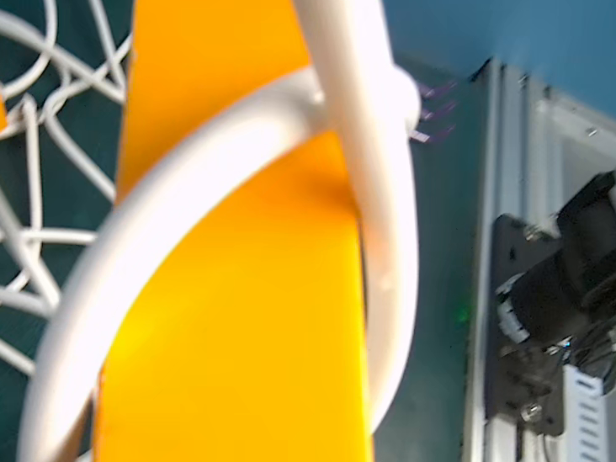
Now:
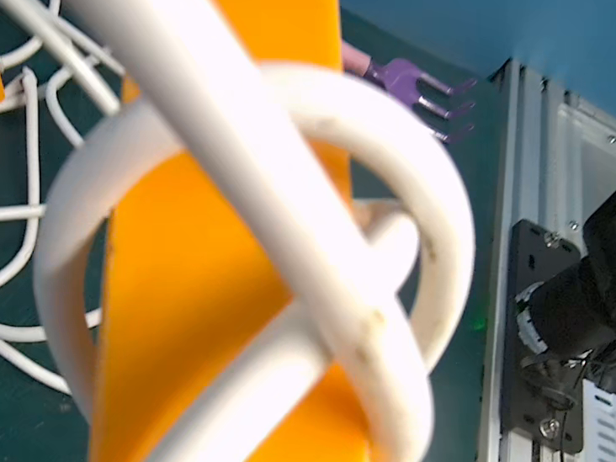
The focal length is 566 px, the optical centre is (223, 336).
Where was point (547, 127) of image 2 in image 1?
[527, 123]
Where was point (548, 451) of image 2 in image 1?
[531, 434]
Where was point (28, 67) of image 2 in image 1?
[28, 94]
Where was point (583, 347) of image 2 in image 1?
[562, 334]
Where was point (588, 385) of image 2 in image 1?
[570, 370]
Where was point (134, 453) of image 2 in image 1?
moved
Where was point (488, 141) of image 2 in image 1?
[469, 140]
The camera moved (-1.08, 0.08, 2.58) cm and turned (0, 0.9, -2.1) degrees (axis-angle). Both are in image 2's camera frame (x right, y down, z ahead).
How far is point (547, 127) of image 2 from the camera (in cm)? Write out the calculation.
Match in image 1: (527, 123)
Lens distortion: small, but non-square pixels can throw off triangulation
Depth ≈ 55.9 cm
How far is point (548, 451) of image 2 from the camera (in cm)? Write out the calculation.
Match in image 1: (531, 434)
Lens distortion: small, but non-square pixels can throw off triangulation
Depth ≈ 42.3 cm
